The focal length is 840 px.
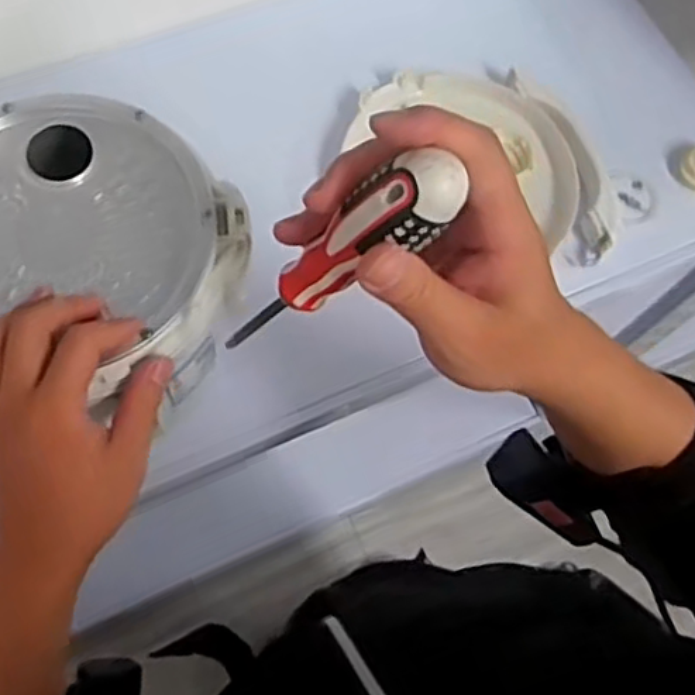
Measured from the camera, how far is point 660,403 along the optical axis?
1.387 ft

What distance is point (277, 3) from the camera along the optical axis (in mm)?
772

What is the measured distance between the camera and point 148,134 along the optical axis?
53.5 cm

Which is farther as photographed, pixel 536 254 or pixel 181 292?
pixel 181 292

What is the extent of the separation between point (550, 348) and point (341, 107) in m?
0.497

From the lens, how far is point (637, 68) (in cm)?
89.2

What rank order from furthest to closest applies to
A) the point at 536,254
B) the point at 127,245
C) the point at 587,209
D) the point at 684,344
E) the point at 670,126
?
the point at 684,344 → the point at 670,126 → the point at 587,209 → the point at 127,245 → the point at 536,254

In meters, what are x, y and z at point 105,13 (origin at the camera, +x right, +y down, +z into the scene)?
(-0.232, -0.319, 0.764)

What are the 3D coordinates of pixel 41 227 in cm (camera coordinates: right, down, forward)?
(-19.2, -7.5, 51.7)

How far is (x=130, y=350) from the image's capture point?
482mm

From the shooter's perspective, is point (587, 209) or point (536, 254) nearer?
point (536, 254)

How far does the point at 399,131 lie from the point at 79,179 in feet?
0.949

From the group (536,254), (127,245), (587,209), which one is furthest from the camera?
(587,209)

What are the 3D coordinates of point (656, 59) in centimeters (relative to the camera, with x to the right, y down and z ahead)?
(32.8, -30.6, 88.2)

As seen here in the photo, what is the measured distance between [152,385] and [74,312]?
6.2 cm

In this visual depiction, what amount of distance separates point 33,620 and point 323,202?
26.4cm

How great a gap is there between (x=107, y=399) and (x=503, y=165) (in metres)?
0.287

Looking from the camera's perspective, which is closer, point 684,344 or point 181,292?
point 181,292

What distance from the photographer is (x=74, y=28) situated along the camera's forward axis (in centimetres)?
76.3

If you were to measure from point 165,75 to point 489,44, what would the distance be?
34.2 cm

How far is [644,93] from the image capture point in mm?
893

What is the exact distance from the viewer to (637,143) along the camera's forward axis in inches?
35.66

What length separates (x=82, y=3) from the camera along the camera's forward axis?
0.755 meters
